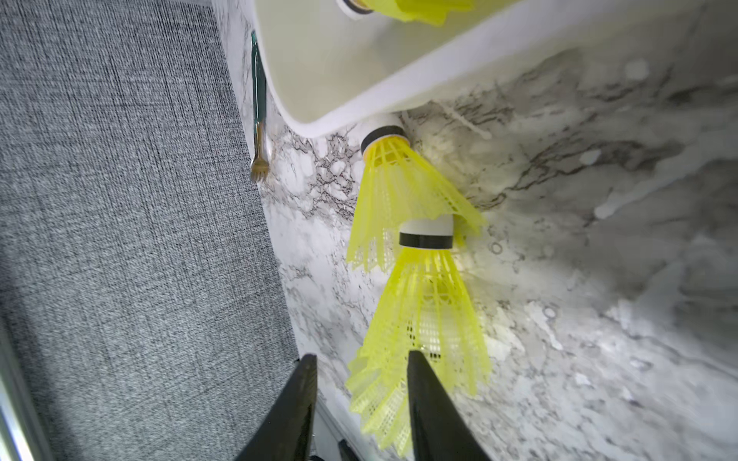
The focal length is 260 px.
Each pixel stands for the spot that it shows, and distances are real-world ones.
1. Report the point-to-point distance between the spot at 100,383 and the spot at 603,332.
25.3 inches
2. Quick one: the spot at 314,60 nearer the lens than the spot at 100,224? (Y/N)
Y
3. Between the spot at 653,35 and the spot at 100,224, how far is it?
24.2 inches
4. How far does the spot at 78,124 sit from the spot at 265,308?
16.7 inches
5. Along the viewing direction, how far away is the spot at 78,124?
16.0 inches
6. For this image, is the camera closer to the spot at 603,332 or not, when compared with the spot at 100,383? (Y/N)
Y
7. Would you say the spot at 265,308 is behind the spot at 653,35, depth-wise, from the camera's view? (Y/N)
Y
